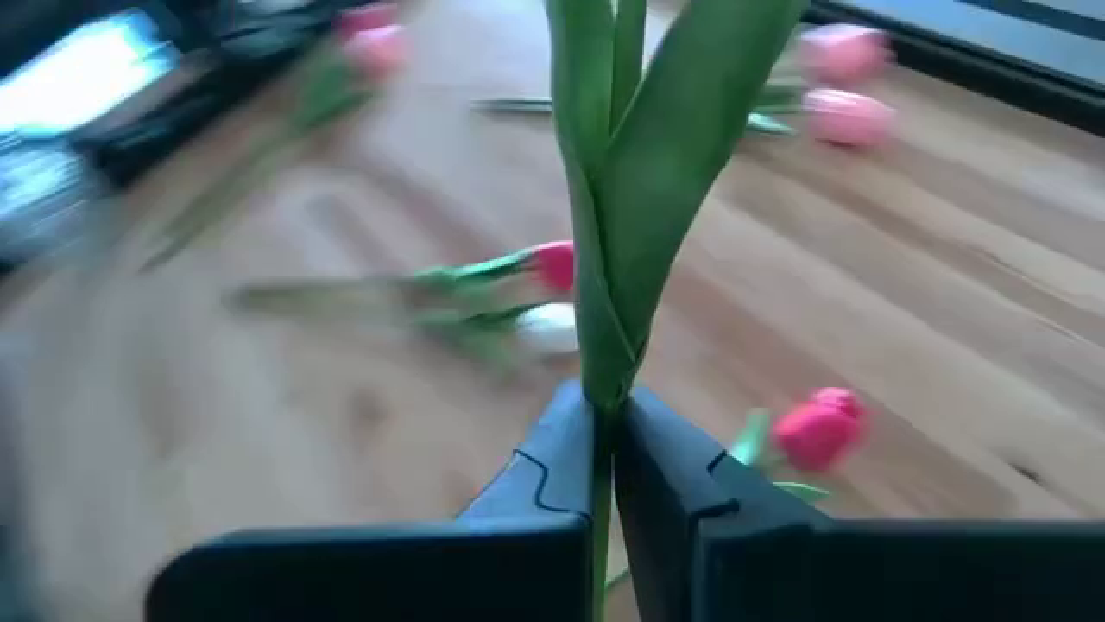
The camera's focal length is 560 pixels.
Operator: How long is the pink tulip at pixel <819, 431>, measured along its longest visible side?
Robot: Approximately 2 in
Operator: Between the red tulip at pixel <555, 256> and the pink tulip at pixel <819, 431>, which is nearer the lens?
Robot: The pink tulip
